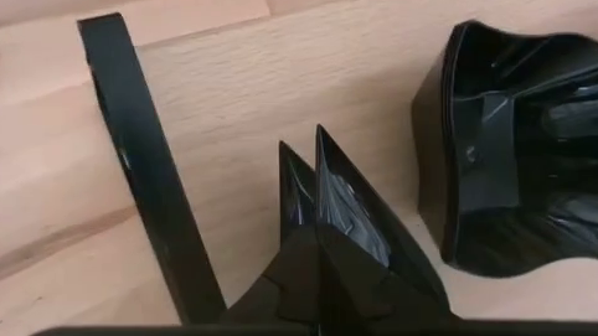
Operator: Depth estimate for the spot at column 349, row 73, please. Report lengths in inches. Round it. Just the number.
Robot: 6
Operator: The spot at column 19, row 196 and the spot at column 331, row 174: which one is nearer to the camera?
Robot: spot at column 331, row 174
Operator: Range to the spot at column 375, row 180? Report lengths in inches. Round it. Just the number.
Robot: 6
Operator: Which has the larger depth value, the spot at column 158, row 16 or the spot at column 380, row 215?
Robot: spot at column 158, row 16
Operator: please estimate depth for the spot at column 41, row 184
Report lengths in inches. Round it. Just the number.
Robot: 10
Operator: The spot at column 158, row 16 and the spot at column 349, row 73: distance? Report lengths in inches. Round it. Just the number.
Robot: 7
